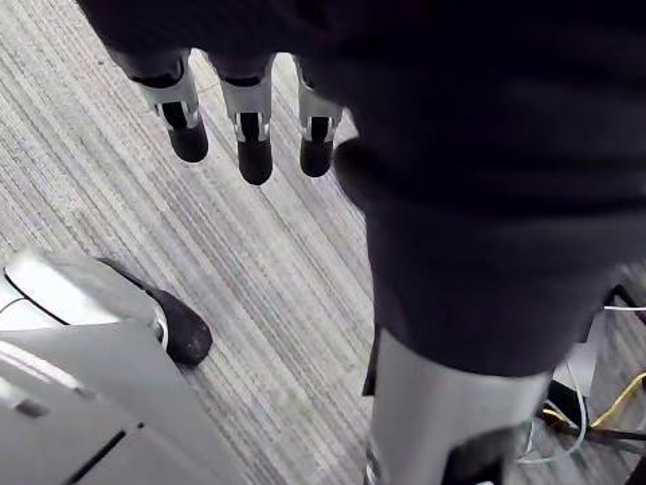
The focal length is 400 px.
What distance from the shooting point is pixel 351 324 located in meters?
0.63

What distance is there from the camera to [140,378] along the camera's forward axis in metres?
0.17

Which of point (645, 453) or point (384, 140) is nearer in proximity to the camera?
point (384, 140)

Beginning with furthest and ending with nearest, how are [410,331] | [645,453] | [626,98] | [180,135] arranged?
[645,453] > [180,135] > [410,331] > [626,98]

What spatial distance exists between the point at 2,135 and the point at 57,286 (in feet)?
1.17

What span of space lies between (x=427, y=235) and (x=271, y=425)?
58.1 cm

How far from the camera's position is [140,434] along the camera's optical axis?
0.12 metres

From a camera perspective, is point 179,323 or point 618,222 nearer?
point 618,222

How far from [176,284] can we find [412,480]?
0.49 meters

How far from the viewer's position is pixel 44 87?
48.2cm

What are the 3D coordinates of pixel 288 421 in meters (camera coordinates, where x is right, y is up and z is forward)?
(-0.051, -0.250, 0.574)

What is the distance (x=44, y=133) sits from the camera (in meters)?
0.48

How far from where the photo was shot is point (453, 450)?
0.08 meters

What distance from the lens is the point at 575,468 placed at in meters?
0.76

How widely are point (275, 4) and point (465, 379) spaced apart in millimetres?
64

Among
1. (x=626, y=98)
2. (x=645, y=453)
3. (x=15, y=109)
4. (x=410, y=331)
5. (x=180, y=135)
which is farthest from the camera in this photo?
(x=645, y=453)

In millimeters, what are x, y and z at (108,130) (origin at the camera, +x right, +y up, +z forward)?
(-282, 145, 509)

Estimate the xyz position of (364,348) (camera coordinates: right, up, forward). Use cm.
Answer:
(6.2, -16.4, 63.1)

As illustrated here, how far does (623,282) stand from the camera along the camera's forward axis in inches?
34.92

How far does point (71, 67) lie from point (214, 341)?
0.40 m

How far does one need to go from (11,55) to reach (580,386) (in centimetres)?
99.6

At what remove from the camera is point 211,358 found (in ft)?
1.77

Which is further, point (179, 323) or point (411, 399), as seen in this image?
point (179, 323)
